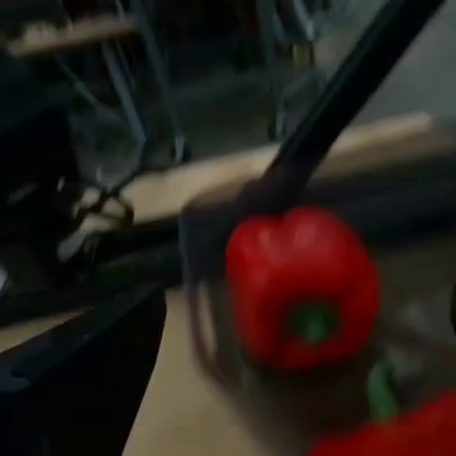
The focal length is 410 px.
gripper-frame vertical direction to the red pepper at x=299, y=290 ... down
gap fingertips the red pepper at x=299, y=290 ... 0.075 m
